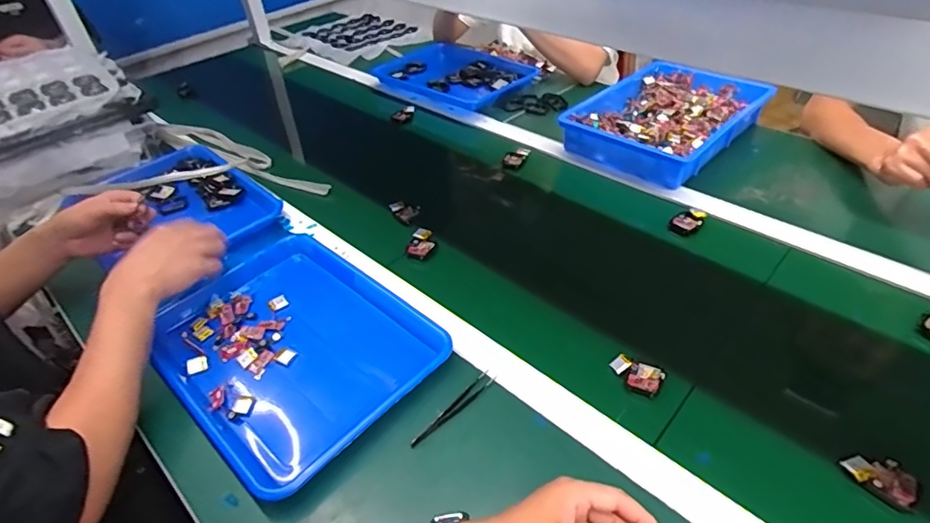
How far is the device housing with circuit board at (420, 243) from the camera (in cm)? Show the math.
Opposite edges: (428, 229), (415, 259)
Physical size parallel to the image plane ~ 4.7 cm
Size in the image = sqrt((428 - 415)**2 + (259 - 229)**2) = 33 px
Focal length ~ 520 px
Depth = focal length * physical size / size in the image = 520 * 4.7 / 33 = 74.1 cm
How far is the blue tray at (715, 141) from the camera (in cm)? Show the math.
Opposite edges: (558, 123), (775, 91)
Physical size parallel to the image plane ~ 41.5 cm
Size in the image = sqrt((775 - 558)**2 + (123 - 91)**2) = 219 px
Depth = focal length * physical size / size in the image = 520 * 41.5 / 219 = 98.5 cm
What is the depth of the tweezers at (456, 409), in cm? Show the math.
Opposite edges: (412, 448), (488, 374)
Physical size parallel to the image plane ~ 11.4 cm
Size in the image = sqrt((488 - 412)**2 + (448 - 374)**2) = 106 px
Depth = focal length * physical size / size in the image = 520 * 11.4 / 106 = 55.9 cm
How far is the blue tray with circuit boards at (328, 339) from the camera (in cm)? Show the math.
Opposite edges: (232, 472), (417, 310)
Physical size parallel to the image plane ~ 29.8 cm
Size in the image = sqrt((417 - 232)**2 + (472 - 310)**2) = 246 px
Depth = focal length * physical size / size in the image = 520 * 29.8 / 246 = 63.0 cm
